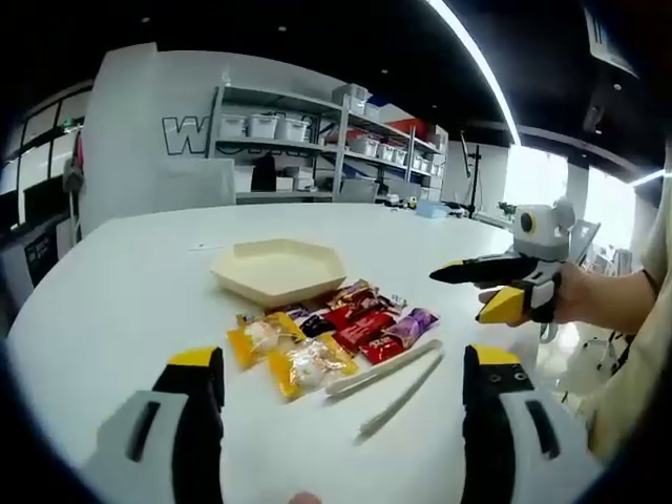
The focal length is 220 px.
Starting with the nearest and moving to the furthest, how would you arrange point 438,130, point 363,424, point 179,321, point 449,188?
point 363,424 → point 179,321 → point 438,130 → point 449,188

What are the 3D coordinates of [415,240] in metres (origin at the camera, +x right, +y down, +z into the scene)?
(0.238, -0.036, 0.675)

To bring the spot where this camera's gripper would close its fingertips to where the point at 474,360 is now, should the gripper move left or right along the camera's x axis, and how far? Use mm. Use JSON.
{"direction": "right", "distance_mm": 65}

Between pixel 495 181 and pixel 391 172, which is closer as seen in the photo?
pixel 391 172

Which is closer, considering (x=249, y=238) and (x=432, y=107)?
(x=249, y=238)

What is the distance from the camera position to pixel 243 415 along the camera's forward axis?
123 mm

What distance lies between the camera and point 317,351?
0.613 feet

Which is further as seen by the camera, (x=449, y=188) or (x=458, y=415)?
(x=449, y=188)

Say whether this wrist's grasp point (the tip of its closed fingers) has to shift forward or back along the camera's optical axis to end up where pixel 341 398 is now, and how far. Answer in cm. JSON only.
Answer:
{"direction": "forward", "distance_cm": 3.1}

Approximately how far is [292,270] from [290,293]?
4.78 inches

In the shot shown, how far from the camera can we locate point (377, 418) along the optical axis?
0.450 ft

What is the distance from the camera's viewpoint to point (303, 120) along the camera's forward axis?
101.39 inches

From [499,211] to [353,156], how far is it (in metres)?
2.645

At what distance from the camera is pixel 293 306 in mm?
265

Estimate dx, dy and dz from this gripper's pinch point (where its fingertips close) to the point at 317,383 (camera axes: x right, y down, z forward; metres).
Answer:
(-0.017, 0.062, 0.040)

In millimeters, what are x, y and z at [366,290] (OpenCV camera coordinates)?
(39, 55, 315)

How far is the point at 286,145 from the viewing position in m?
2.050

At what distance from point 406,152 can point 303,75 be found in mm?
2056

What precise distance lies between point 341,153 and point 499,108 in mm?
3170

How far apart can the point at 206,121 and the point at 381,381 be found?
9.175 feet

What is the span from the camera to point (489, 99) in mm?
2377

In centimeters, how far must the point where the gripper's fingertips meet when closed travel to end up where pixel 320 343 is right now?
8.4

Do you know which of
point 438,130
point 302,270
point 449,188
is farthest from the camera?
point 449,188

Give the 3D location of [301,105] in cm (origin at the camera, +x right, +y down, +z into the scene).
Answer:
(-44.6, -171.2, 214.4)

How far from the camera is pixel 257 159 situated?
94.69 inches

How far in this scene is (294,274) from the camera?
36.0 centimetres

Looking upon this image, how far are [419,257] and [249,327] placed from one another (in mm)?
437
